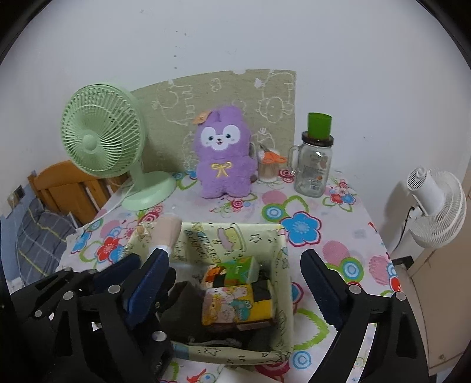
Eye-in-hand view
[request] Tell me if the plush toy at column 224, row 169 would slide into a 30 cm opening without touching the sides. Write 1 for yes and 0 for no.
[reply] 1
[request] whats closer to the camera the plush toy at column 224, row 169 or the cream cartoon-print fabric basket at column 203, row 244
[reply] The cream cartoon-print fabric basket
[request] Find the real distance, not the image one, between the cream cartoon-print fabric basket at column 203, row 244 and the plush toy at column 224, row 169. [cm]
[reply] 20.0 cm
